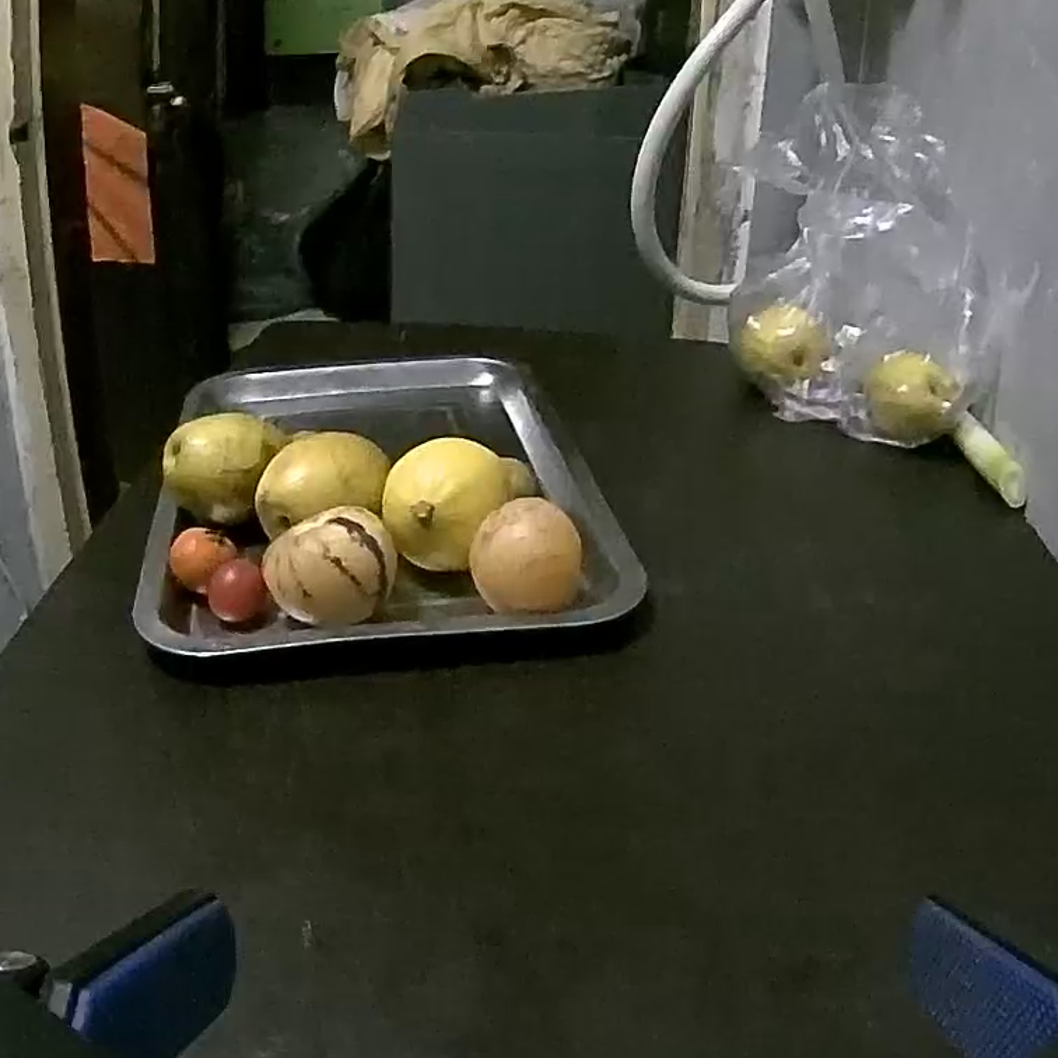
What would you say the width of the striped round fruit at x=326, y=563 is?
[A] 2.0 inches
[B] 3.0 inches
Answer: A
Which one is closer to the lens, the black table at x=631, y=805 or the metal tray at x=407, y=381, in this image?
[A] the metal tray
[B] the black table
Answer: B
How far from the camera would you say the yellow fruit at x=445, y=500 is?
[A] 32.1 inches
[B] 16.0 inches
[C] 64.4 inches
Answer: B
